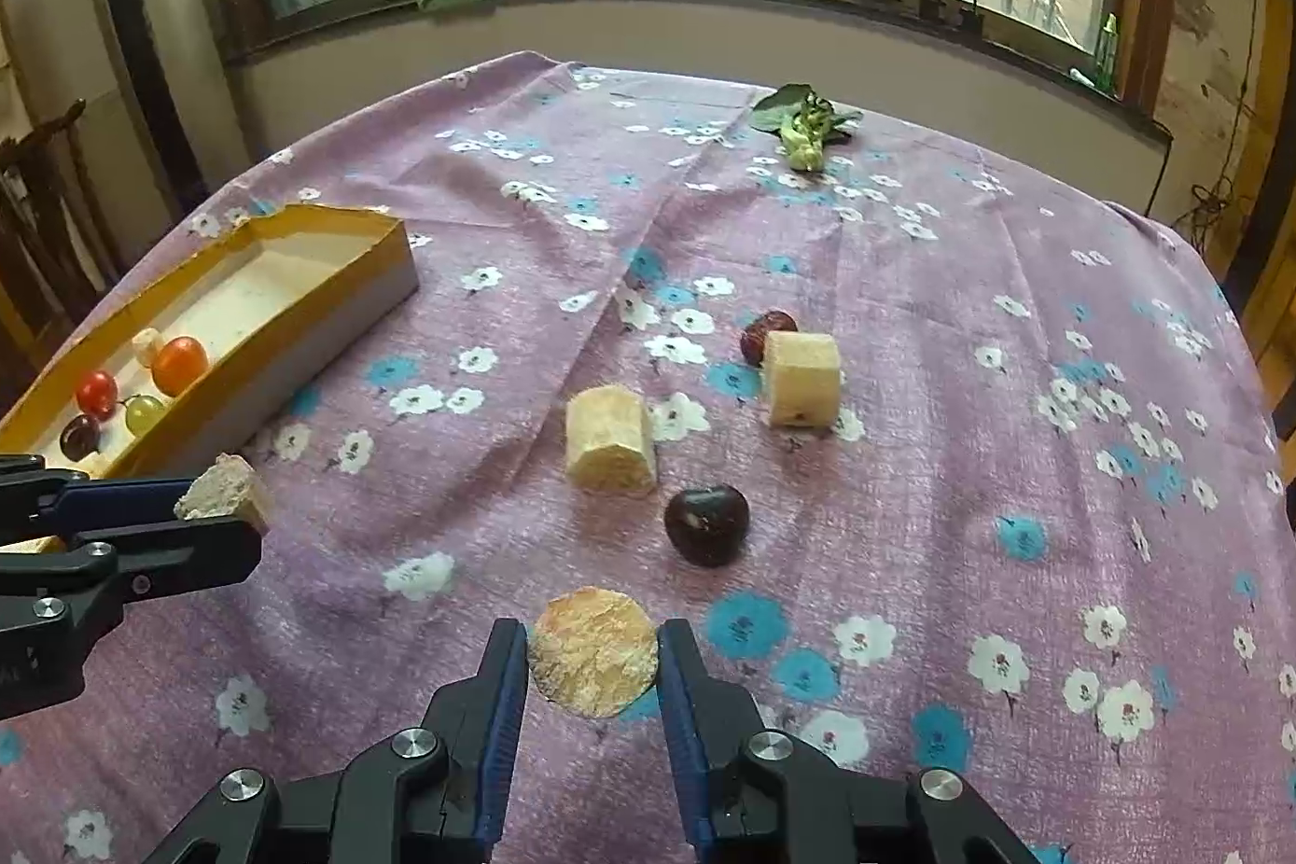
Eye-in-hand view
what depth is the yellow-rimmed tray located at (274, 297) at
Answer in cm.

Depth: 32 cm.

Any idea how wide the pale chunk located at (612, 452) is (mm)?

Close to 30 mm.

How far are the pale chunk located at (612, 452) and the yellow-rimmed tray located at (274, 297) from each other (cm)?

~27 cm

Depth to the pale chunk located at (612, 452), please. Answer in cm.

The camera is 19 cm from the pale chunk located at (612, 452).

